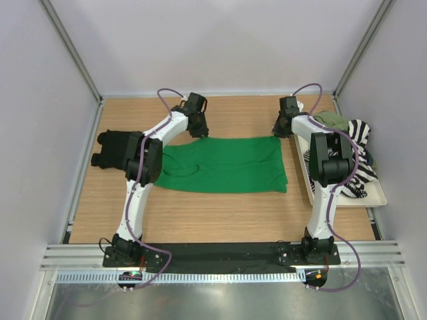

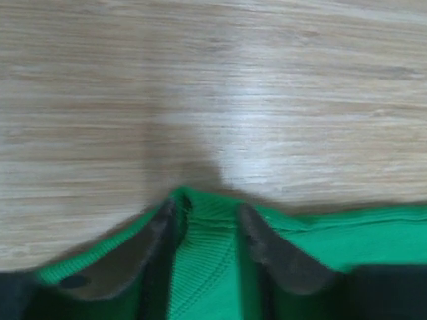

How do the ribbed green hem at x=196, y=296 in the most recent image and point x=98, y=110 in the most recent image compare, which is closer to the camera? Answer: point x=98, y=110 in the most recent image
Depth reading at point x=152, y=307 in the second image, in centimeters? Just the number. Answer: 8.1
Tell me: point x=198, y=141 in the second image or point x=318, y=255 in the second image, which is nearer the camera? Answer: point x=198, y=141 in the second image
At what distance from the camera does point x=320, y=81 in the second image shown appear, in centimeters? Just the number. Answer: 15.6
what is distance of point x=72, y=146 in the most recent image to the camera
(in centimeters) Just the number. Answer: 14.0
